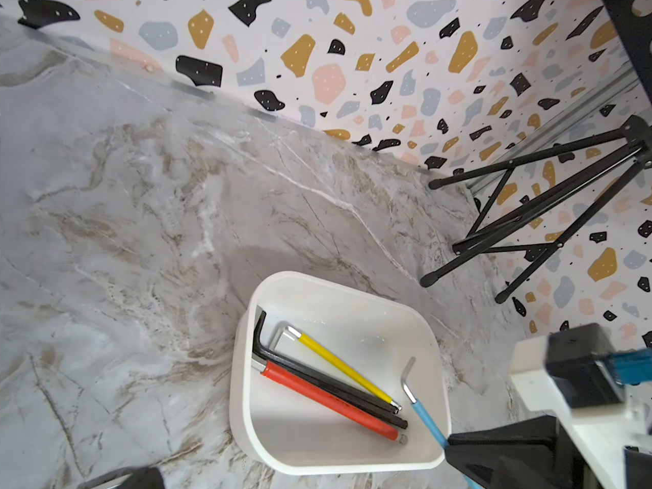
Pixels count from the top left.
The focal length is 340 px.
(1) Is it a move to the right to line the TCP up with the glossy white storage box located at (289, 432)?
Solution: nope
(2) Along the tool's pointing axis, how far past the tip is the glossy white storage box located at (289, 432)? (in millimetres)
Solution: 172 millimetres
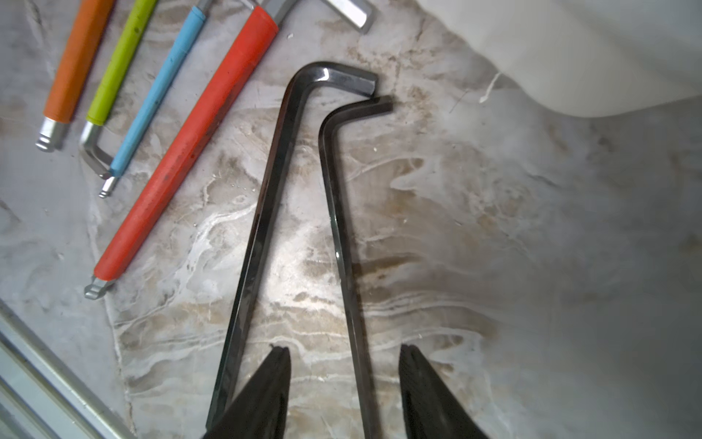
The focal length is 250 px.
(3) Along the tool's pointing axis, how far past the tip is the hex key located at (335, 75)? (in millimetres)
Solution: 84 millimetres
